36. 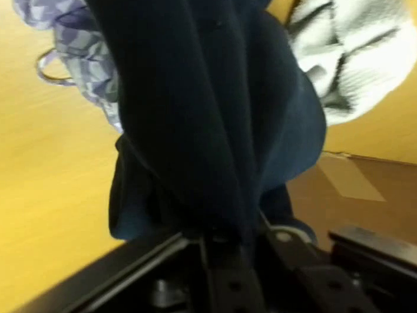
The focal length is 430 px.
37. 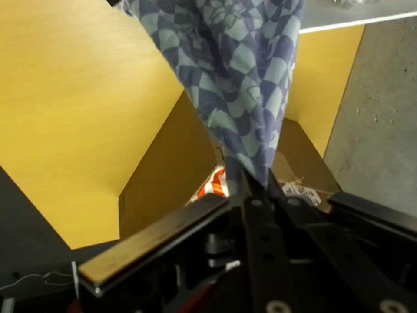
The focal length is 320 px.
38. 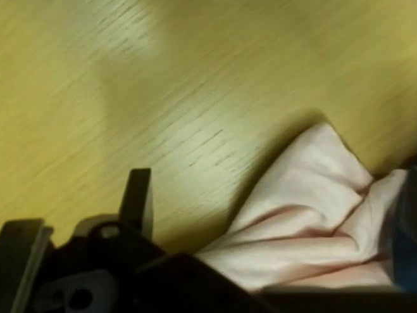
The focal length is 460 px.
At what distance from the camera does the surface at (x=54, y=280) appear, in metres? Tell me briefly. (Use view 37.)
Estimated at 2.865 meters.
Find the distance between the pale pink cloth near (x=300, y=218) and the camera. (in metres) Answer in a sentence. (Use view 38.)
The pale pink cloth near (x=300, y=218) sits about 0.251 meters away.
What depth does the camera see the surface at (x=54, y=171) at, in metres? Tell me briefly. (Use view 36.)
0.479 meters, roughly.
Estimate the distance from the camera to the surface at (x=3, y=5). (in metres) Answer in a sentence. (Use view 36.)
The depth is 0.350 meters.
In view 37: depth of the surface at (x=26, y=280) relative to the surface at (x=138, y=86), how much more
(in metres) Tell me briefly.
Something like 2.059 meters.
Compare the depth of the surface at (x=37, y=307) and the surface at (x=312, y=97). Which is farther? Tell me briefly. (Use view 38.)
Farther: the surface at (x=312, y=97)
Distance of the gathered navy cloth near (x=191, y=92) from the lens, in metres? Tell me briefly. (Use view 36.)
Approximately 0.125 meters.
